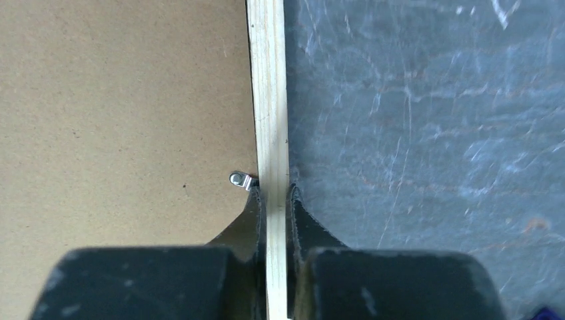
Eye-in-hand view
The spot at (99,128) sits 137mm from the camera.
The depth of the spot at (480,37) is 147mm.
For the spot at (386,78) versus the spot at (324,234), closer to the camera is the spot at (324,234).
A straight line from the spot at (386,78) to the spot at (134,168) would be 138mm long.
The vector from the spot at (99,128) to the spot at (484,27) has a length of 198mm.
